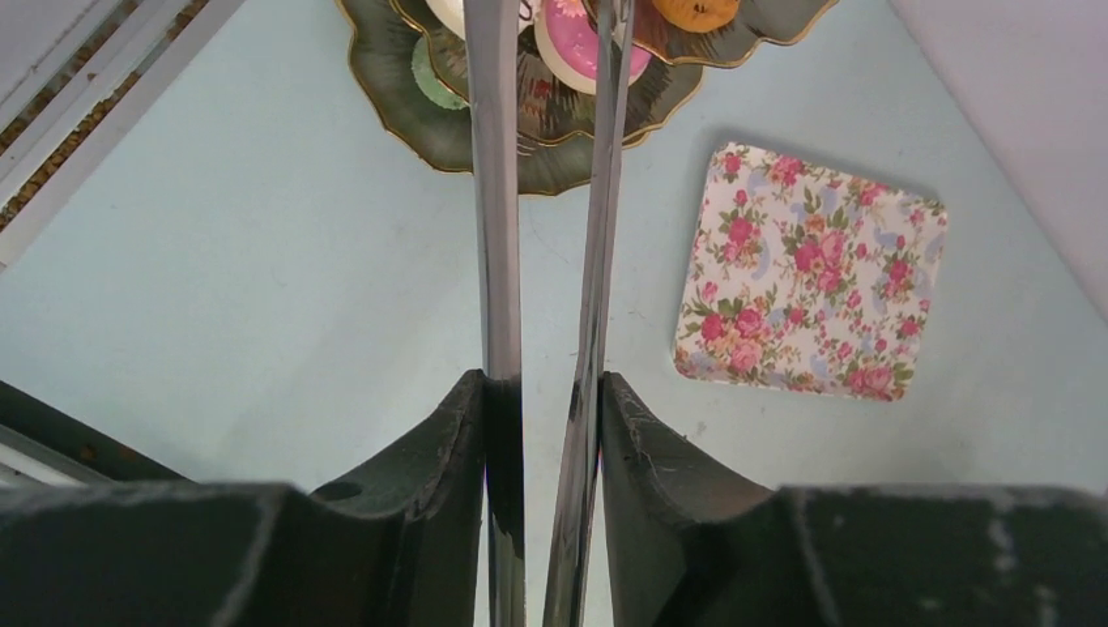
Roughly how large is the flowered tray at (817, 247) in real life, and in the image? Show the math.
Physical size: about 21.7 cm
Edge pixels: (789, 389), (833, 170)
Size in pixels = sqrt((833 - 789)^2 + (389 - 170)^2) = 223 px
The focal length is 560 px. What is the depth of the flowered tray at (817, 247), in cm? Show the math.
Distance from the camera = focal length * physical size / size in pixels = 560 * 21.7 / 223 = 54.5 cm
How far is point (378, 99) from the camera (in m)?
0.38
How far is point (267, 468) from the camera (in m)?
0.42
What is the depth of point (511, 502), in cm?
13.0
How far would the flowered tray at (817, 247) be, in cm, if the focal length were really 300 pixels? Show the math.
Distance from the camera = focal length * physical size / size in pixels = 300 * 21.7 / 223 = 29.2 cm
